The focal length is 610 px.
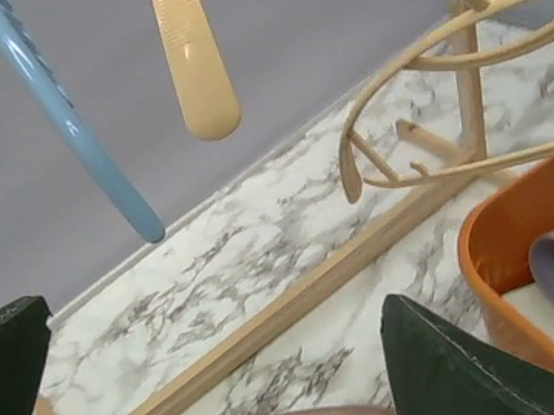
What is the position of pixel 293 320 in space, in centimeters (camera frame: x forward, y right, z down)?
(68.6, 1.8, 12.8)

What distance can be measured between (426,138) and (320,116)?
7.51 inches

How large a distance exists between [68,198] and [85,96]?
5.30 inches

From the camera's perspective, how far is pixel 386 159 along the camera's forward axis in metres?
0.837

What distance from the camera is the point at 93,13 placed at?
0.690 meters

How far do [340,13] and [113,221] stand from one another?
17.63 inches

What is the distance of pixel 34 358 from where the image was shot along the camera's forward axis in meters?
0.135

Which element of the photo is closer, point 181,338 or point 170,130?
point 181,338

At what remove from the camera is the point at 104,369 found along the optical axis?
28.49 inches

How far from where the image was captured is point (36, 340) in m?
0.137

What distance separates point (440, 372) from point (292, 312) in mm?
580

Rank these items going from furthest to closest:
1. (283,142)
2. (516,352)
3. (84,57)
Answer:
(283,142)
(84,57)
(516,352)

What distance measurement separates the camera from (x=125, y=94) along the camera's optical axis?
0.756 m

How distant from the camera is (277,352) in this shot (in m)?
0.671

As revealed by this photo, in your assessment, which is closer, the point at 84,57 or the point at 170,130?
the point at 84,57

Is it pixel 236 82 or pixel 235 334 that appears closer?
pixel 235 334

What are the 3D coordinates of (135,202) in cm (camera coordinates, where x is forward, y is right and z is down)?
(25.9, -6.2, -0.2)

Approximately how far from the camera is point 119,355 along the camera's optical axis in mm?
732

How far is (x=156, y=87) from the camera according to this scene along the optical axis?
0.778m

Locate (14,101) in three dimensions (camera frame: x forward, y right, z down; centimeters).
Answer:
(67.6, -30.1, -12.2)

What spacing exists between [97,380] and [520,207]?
1.670ft

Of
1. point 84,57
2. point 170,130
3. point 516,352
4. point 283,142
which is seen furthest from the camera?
point 283,142

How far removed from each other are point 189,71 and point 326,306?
1.529 feet
